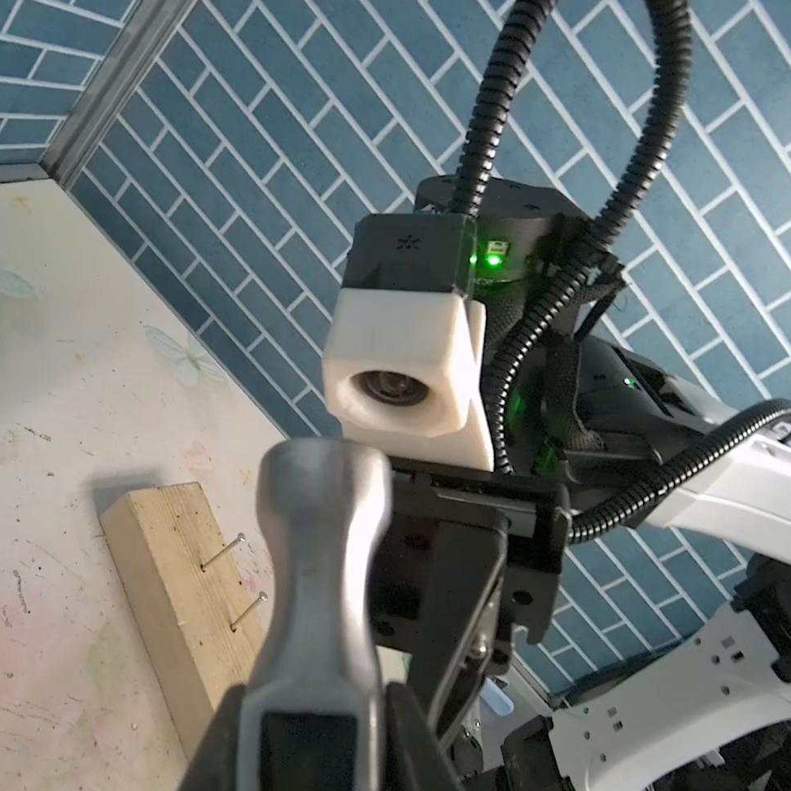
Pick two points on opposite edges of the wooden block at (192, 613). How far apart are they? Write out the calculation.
True span: about 9.8 cm
Endpoints: (141, 633), (257, 590)
Span in pixels = sqrt((257 - 141)^2 + (633 - 590)^2) = 124 px
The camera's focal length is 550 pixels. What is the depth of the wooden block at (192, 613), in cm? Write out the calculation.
Depth = focal length * true span / span in pixels = 550 * 9.8 / 124 = 43.5 cm
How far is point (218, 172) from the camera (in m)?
0.663
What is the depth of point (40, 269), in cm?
53.8
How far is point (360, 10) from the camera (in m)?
0.567
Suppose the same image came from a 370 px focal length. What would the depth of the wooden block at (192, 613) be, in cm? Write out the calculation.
Depth = focal length * true span / span in pixels = 370 * 9.8 / 124 = 29.2 cm
